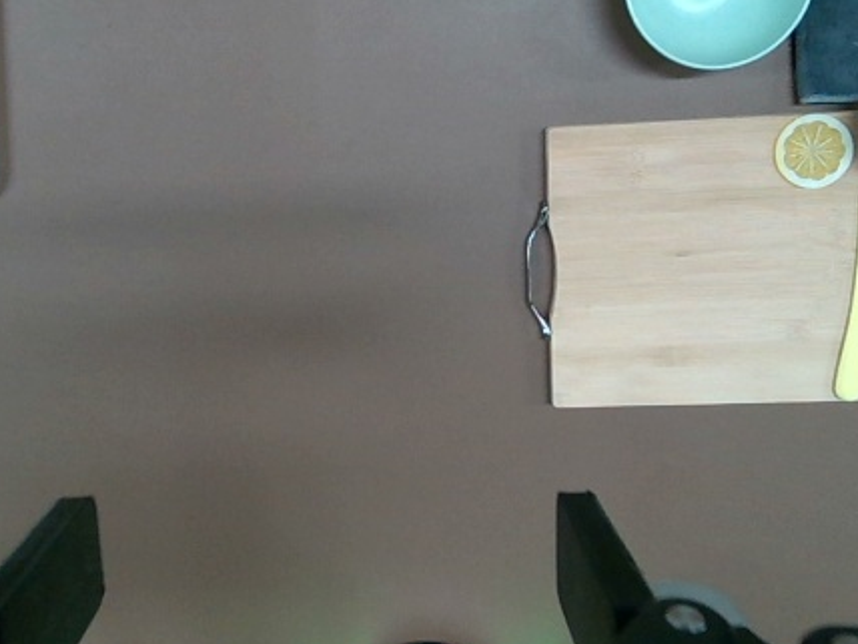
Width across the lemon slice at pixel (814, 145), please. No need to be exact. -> Best guess: 2 inches.
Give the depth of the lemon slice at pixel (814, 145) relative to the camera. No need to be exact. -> I'd estimate 24 inches.
